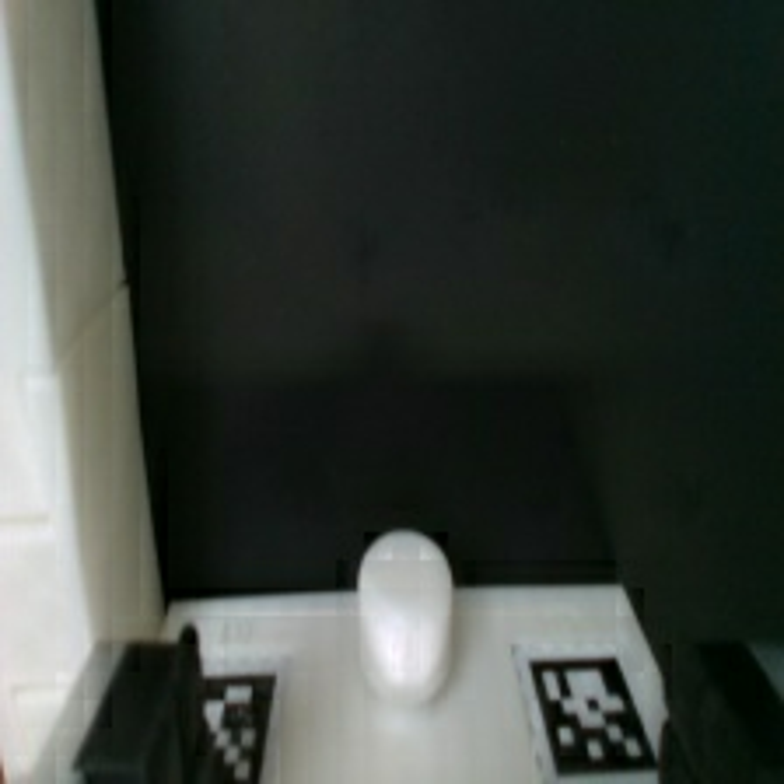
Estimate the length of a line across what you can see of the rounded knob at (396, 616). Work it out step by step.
Actual size ≈ 1.9 cm
Opposite edges: (358, 616), (453, 616)
Size in the image = 453 − 358 = 95 px
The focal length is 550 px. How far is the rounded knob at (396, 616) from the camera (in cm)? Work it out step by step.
Depth = focal length × actual size / size in the image = 550 × 1.9 / 95 = 11.0 cm
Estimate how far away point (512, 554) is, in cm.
14.0
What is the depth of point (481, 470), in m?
0.134
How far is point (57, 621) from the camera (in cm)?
10.5
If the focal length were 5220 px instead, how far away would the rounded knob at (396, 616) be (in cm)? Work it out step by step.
Depth = focal length × actual size / size in the image = 5220 × 1.9 / 95 = 104.4 cm
